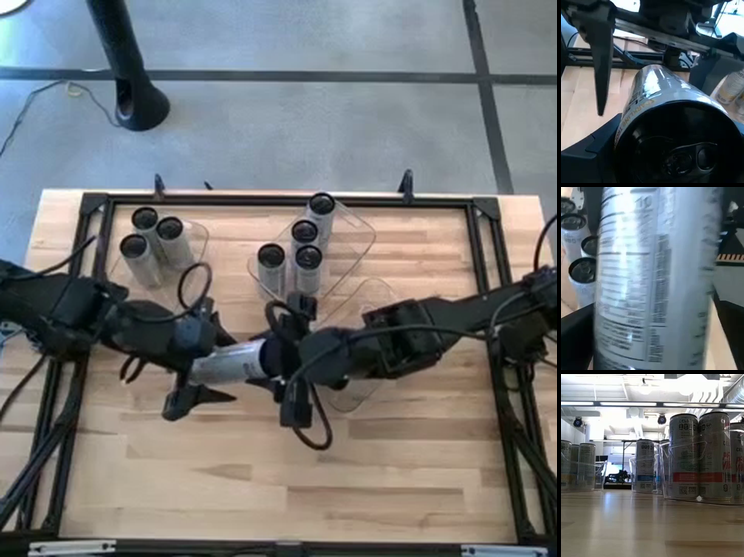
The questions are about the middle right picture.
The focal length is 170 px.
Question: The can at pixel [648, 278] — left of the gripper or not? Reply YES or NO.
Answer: YES.

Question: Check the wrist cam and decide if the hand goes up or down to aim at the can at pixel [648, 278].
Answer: Up.

